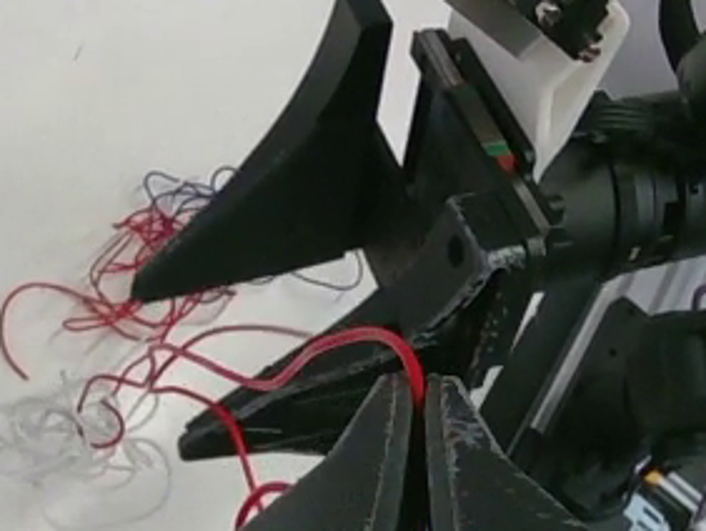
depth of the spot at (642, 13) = 80.3 cm
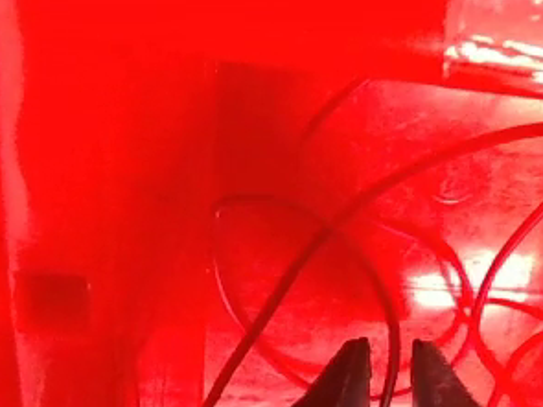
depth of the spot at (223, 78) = 13.5 cm
